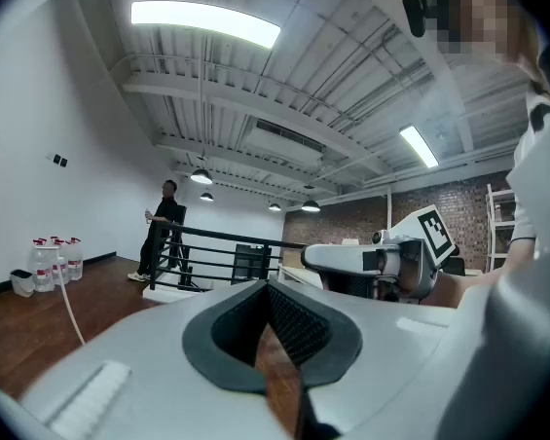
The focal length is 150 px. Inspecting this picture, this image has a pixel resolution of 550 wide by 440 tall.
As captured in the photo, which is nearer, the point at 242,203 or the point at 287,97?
the point at 287,97

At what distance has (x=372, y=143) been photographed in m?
2.411

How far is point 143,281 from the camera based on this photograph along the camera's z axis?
167.2cm

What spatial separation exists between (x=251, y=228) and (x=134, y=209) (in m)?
4.868

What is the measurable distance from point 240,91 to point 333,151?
222.9 cm

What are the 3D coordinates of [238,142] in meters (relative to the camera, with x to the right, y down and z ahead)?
(-0.824, -1.803, 3.068)

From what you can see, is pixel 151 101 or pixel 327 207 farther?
pixel 327 207

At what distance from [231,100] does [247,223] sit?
5.600 m

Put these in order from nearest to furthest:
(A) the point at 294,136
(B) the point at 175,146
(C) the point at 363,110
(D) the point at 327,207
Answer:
(C) the point at 363,110, (A) the point at 294,136, (B) the point at 175,146, (D) the point at 327,207

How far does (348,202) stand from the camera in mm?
4468

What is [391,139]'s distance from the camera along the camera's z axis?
7.009ft

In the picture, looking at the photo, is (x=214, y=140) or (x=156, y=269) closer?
(x=156, y=269)

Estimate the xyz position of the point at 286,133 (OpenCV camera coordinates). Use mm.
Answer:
(223, -1505, 2319)

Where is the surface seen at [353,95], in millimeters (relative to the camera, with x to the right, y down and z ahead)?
(1125, -1673, 1495)

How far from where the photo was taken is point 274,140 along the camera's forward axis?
2390 mm

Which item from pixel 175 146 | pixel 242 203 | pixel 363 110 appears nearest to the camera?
pixel 363 110

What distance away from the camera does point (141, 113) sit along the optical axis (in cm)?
168.7

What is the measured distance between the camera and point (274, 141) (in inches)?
95.36

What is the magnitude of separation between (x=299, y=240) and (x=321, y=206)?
1.903m

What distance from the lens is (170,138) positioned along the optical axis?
279.8 centimetres

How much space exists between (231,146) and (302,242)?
4.807 meters

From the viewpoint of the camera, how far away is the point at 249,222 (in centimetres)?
685.1

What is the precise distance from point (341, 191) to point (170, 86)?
5239 millimetres
